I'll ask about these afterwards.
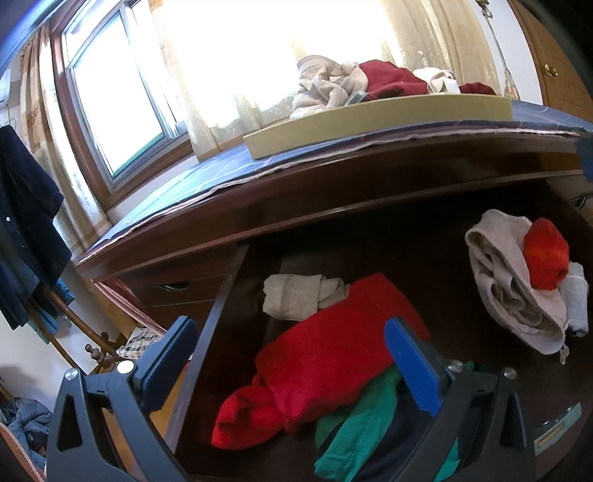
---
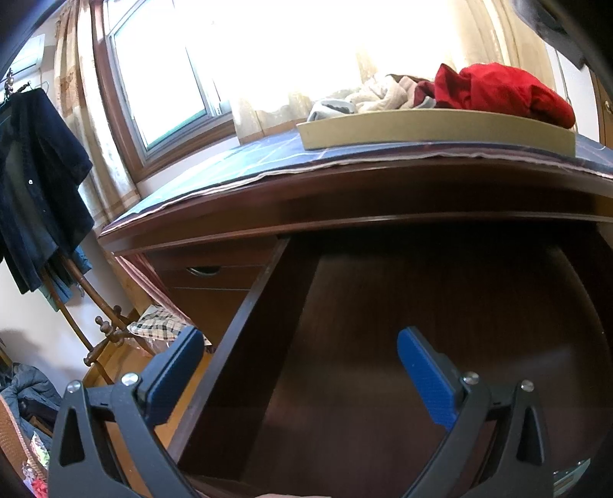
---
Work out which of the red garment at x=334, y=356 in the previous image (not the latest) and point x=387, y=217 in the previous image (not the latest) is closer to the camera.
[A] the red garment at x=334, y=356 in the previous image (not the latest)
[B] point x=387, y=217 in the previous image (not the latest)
[A] the red garment at x=334, y=356 in the previous image (not the latest)
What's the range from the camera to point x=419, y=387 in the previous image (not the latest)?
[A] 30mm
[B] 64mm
[B] 64mm
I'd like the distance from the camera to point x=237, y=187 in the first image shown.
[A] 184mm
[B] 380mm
[A] 184mm
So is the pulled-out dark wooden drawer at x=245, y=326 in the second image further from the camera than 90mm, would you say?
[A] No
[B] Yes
[B] Yes
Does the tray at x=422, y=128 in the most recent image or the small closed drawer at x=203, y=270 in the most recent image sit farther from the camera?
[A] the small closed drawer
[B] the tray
[A] the small closed drawer
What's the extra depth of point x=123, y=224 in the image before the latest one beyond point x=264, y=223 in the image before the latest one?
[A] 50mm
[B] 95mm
[B] 95mm
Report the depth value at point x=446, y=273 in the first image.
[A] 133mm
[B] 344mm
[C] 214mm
[C] 214mm
